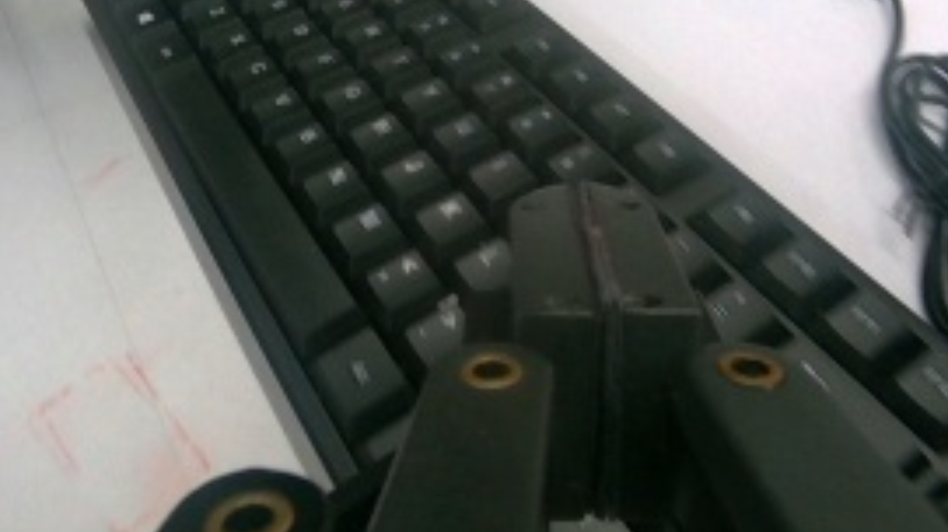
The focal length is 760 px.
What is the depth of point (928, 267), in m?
0.202
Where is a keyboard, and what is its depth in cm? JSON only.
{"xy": [365, 92], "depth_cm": 22.6}
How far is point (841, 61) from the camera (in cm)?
26.5
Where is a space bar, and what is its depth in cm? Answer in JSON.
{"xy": [309, 299], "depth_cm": 18.0}
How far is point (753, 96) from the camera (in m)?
0.252
